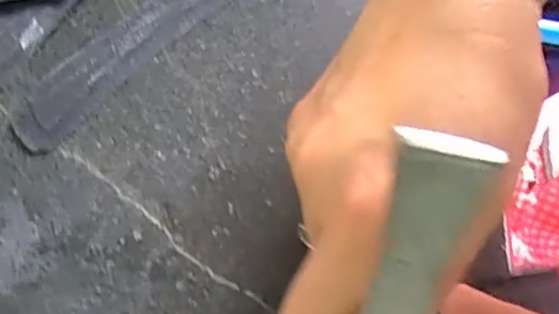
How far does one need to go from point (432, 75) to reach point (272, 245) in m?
0.118

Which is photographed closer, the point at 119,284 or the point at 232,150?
the point at 119,284

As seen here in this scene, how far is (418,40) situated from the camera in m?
0.181

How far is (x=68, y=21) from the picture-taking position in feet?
1.082

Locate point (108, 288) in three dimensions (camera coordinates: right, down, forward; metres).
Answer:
(-0.073, 0.056, 0.253)

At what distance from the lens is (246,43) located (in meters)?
0.320

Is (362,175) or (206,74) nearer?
(362,175)

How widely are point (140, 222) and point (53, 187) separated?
0.153 ft

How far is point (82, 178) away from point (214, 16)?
118 mm

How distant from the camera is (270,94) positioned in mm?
306

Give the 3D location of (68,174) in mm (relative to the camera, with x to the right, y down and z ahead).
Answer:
(-100, 8, 281)

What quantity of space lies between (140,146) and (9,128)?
68 mm

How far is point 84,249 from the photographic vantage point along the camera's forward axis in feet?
0.859

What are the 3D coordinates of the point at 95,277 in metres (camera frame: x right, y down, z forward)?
(-0.079, 0.052, 0.255)

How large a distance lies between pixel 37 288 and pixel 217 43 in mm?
154

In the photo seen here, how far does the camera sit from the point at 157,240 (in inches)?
10.43

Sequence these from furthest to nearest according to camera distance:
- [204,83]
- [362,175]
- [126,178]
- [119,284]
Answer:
[204,83] > [126,178] > [119,284] > [362,175]

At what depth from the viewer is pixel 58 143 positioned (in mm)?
288

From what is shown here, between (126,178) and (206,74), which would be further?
(206,74)

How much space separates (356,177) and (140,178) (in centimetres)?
14.1

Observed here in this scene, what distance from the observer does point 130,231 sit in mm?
267

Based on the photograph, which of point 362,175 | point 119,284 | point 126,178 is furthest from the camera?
point 126,178

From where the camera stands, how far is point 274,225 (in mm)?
267
